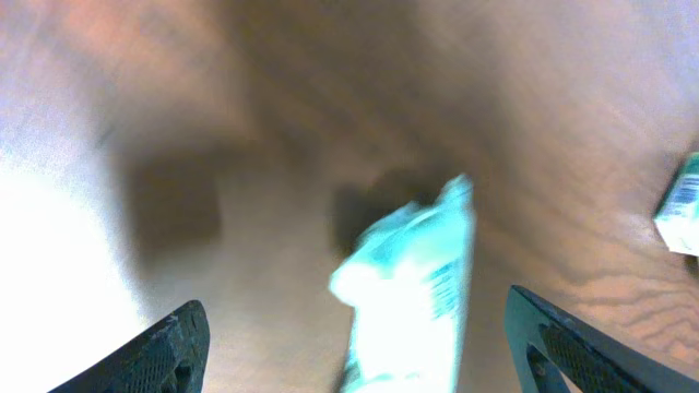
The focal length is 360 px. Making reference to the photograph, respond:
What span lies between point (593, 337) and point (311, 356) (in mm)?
113

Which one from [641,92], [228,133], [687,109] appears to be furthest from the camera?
[687,109]

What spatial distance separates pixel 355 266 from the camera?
0.449 feet

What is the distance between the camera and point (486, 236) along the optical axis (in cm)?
19.4

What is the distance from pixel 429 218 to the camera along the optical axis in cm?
14.0

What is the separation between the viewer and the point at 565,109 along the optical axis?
0.693 feet

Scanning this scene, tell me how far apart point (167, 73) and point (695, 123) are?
41.5 centimetres

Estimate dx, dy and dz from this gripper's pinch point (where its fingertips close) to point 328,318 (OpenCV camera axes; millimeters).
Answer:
(-8, 18, 57)

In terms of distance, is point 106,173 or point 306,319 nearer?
point 106,173

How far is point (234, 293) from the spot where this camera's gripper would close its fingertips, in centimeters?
5.3

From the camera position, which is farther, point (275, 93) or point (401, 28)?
point (401, 28)

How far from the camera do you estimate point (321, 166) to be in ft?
0.451

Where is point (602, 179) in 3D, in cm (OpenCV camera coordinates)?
(18.0, -1.1, 24.7)

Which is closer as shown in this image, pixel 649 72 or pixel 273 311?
pixel 273 311

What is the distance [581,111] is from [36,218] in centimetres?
27.0

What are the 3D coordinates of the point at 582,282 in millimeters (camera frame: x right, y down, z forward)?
(174, 64, 259)

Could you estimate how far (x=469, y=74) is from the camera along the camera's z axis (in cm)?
16.8

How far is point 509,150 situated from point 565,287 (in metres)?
0.124

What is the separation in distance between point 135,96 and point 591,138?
0.844 feet

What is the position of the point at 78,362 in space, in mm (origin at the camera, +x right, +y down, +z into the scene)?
(-83, 52, 108)

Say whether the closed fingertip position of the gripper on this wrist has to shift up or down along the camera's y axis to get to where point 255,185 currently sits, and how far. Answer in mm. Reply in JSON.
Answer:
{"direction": "up", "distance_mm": 38}

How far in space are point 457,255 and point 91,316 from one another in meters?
0.130

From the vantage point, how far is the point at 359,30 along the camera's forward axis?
13.6 cm

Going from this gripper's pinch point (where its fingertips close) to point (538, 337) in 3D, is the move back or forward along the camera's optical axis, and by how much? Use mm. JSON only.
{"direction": "back", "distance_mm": 24}

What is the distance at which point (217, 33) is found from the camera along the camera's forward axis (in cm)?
11.2

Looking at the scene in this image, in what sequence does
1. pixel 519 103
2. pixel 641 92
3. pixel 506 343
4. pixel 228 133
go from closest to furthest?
pixel 506 343, pixel 228 133, pixel 519 103, pixel 641 92

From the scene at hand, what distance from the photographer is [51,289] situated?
0.102 metres
